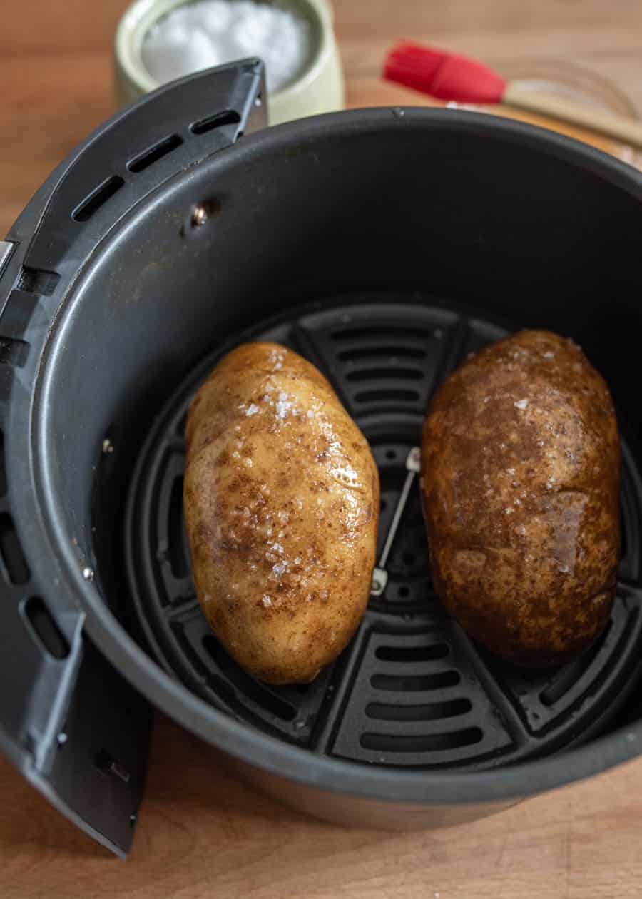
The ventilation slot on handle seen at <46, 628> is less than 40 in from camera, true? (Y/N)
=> Y
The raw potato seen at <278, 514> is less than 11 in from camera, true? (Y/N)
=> N
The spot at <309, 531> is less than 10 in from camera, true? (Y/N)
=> N
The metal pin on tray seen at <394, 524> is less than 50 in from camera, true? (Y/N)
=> Y
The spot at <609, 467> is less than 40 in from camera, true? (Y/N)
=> Y
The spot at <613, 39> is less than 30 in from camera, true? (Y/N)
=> Y
